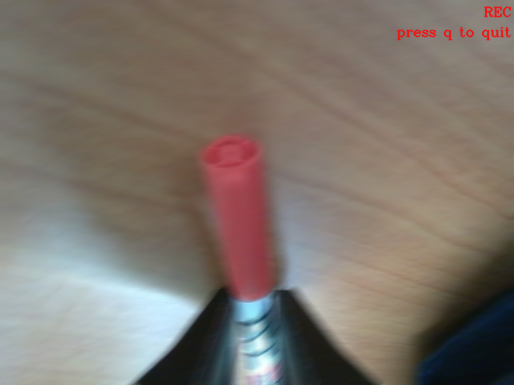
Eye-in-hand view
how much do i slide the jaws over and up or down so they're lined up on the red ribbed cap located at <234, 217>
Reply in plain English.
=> The in-plane displacement between the gripper axis and the red ribbed cap located at <234, 217> amounts to 0.5 centimetres left and 3.6 centimetres up.
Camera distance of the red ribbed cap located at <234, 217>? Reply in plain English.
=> The distance from the camera to the red ribbed cap located at <234, 217> is 7.2 centimetres.
